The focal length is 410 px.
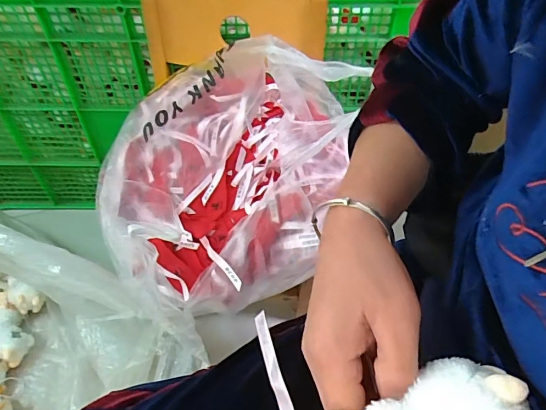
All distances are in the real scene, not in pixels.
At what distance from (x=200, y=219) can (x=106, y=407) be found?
341mm

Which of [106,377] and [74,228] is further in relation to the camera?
[74,228]

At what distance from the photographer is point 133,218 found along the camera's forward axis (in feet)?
2.000

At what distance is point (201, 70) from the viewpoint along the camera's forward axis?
2.207ft

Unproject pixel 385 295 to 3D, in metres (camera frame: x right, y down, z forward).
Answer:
(0.064, 0.051, 0.235)

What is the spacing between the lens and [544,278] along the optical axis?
0.682 feet

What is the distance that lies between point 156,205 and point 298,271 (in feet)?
0.781

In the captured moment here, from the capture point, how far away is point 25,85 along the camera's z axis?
2.535 ft

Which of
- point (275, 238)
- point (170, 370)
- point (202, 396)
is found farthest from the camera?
point (170, 370)

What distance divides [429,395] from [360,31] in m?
0.644

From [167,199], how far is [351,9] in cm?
42.7

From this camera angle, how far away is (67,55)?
728 millimetres

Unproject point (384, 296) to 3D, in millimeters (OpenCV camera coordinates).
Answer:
(64, 52, 234)

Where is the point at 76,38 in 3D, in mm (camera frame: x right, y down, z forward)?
(-336, -284, 705)

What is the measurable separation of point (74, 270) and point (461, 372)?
0.529m

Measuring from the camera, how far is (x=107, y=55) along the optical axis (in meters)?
0.726

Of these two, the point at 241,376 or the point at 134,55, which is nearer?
the point at 241,376

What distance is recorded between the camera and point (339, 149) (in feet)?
1.936

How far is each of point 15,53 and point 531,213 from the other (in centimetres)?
82.2

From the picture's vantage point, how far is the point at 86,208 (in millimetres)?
1013

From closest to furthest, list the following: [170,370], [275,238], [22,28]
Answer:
[275,238]
[170,370]
[22,28]

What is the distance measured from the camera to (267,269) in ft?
1.792

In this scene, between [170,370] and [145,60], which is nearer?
[170,370]
